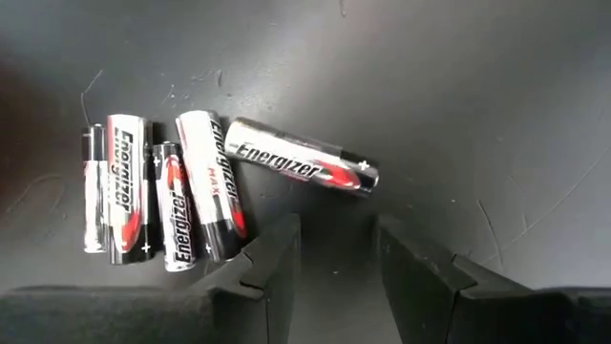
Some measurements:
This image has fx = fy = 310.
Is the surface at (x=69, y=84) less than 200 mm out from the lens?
yes
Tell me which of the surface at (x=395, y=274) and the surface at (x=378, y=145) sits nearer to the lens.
the surface at (x=395, y=274)
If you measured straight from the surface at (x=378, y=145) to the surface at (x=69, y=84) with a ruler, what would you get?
around 113 mm
